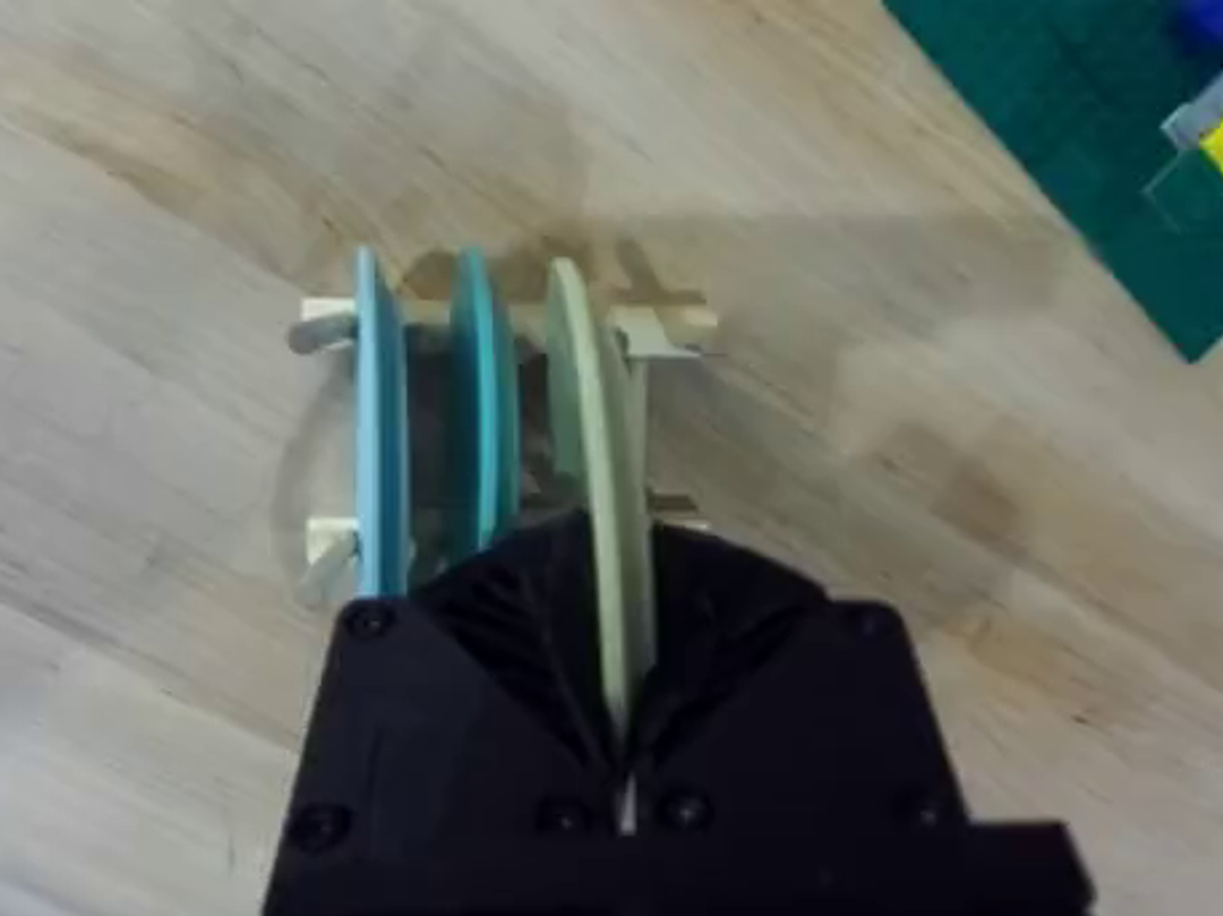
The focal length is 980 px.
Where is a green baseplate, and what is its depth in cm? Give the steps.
Location: (1071, 70)
Endpoints: (1039, 183), (1190, 55)
Size in pixels = √((1190 − 1039)² + (183 − 55)²) = 198 px
True size ≈ 6.0 cm
Distance = focal length × true size / size in pixels = 980 × 6.0 / 198 = 29.7 cm
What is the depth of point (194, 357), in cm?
30.5
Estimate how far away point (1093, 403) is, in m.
0.333
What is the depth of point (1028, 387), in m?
0.329
